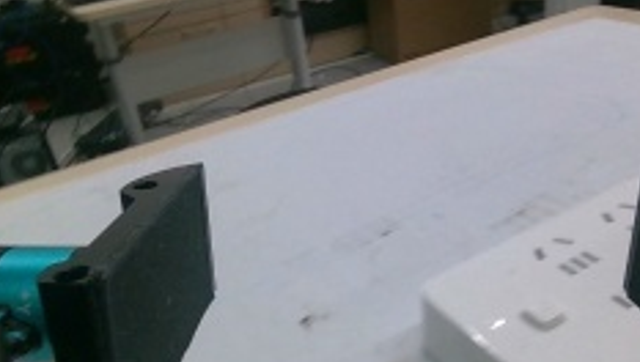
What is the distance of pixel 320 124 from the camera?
47.2 centimetres

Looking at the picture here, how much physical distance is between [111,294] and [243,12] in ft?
7.826

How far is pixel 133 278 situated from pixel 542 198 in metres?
0.292

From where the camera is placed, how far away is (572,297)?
0.212 metres

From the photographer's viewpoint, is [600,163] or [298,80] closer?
[600,163]

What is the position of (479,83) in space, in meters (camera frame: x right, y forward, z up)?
(0.138, 0.505, 0.084)

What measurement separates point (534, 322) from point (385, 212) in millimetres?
147

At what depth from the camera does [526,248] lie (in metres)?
0.243

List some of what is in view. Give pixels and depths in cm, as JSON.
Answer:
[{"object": "power strip", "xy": [586, 335], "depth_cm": 19.5}]

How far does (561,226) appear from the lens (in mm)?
252

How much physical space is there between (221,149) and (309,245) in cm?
16.0

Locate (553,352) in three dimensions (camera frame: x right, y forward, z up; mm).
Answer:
(78, 191, -57)

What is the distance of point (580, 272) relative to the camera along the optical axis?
0.733ft

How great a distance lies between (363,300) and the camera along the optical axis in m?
0.277

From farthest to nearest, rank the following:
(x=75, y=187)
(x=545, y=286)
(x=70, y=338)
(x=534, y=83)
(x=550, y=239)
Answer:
(x=534, y=83)
(x=75, y=187)
(x=550, y=239)
(x=545, y=286)
(x=70, y=338)

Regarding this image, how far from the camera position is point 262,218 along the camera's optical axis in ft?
1.171

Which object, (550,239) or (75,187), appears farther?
(75,187)

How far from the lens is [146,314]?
8.0cm
